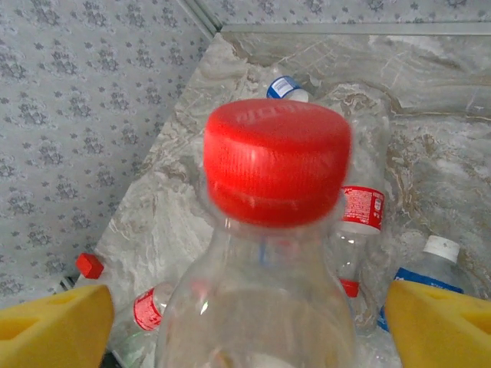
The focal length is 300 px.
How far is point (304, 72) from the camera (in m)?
0.551
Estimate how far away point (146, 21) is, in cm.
66.6
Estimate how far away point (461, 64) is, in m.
0.410
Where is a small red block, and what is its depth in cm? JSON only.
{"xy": [89, 266], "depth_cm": 63.0}
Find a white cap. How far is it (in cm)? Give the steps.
Pixel: (439, 245)
Opposite edges: (439, 255), (446, 238)
Span in the image = √((446 - 439)² + (255 - 238)²) = 18 px
True span ≈ 2.0 cm
Depth = focal length · true span / span in the image = 300 · 2.0 / 18 = 33.3 cm
